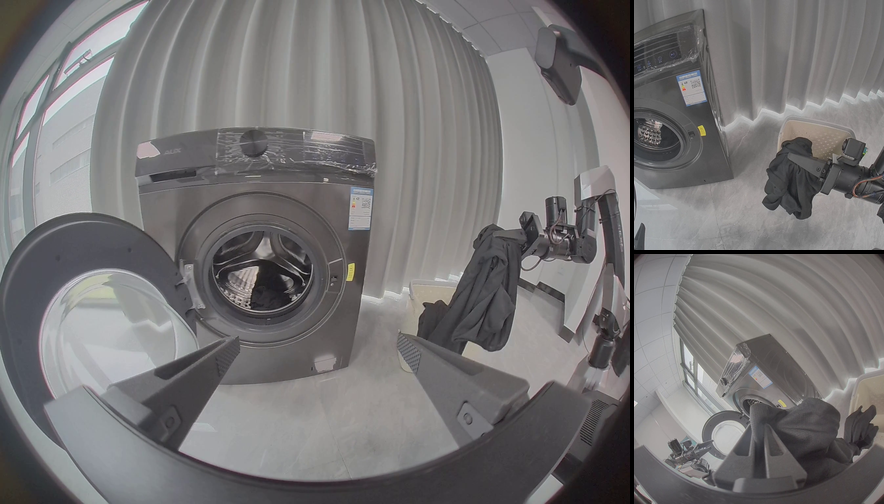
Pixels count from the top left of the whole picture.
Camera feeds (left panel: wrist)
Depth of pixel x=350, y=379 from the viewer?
59 centimetres
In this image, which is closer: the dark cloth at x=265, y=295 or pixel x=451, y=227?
the dark cloth at x=265, y=295
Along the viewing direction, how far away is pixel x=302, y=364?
55 centimetres
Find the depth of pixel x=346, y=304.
51 centimetres
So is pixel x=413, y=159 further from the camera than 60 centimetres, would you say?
yes
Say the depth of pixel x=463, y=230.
122 centimetres
